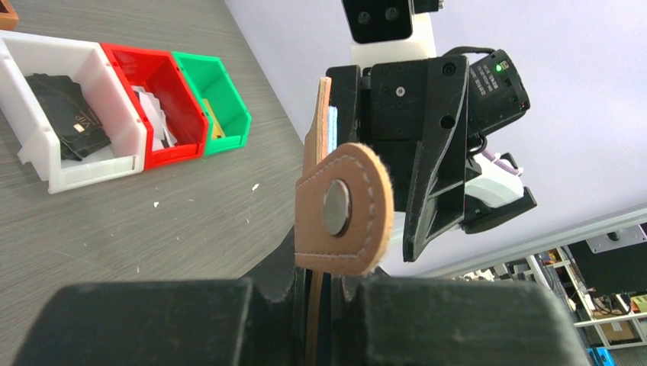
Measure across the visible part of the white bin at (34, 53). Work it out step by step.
Real size ≈ 18.7 cm
Edges: (52, 37), (89, 184)
Size in the image = √((89 - 52)² + (184 - 37)²) = 152 px
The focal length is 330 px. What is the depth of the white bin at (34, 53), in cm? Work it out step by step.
Distance = focal length · real size / size in the image = 330 · 18.7 / 152 = 40.6 cm
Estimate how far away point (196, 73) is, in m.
0.638
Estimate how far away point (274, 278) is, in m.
0.080
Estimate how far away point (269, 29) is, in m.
0.932
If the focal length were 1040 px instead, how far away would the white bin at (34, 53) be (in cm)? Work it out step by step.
Distance = focal length · real size / size in the image = 1040 · 18.7 / 152 = 127.9 cm
